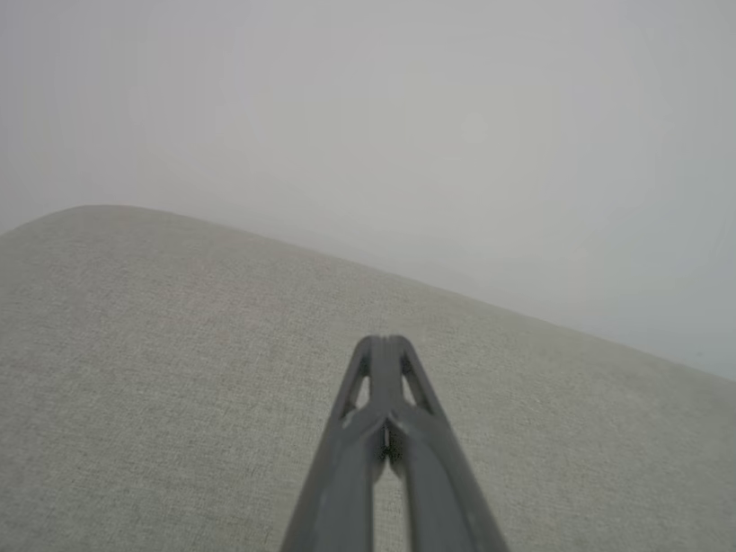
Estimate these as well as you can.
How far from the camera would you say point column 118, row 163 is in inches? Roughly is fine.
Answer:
22 inches
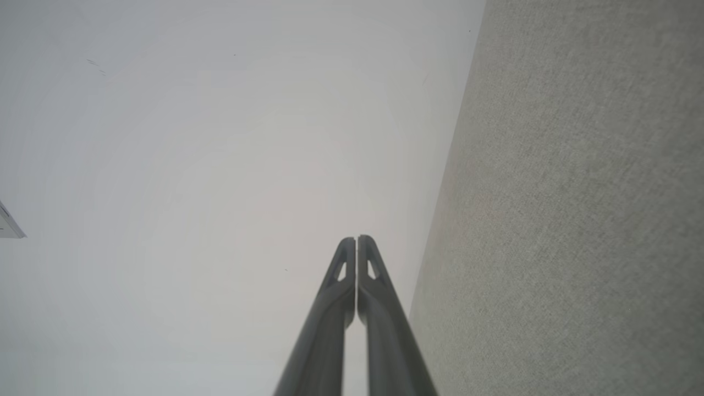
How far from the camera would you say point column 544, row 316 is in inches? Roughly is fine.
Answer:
7 inches
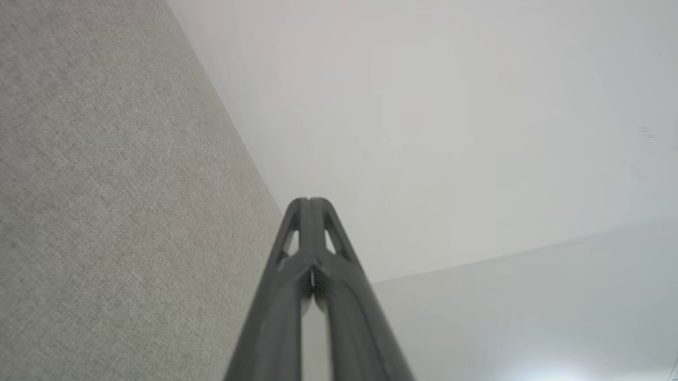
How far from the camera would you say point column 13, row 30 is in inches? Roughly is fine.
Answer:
6 inches
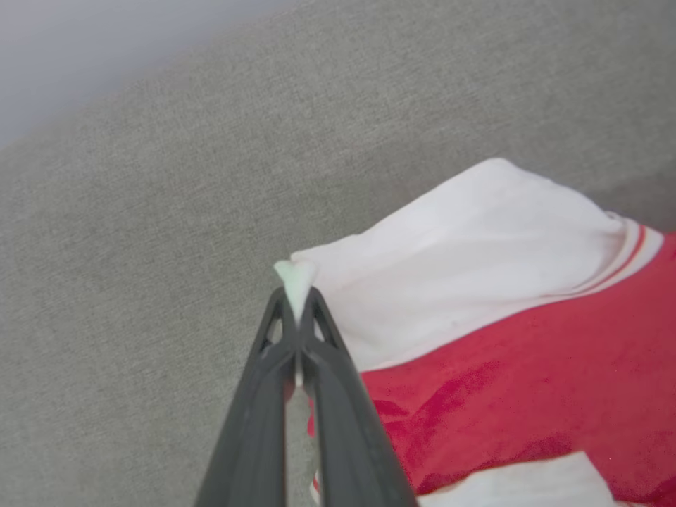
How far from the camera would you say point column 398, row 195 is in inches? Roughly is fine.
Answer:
8 inches
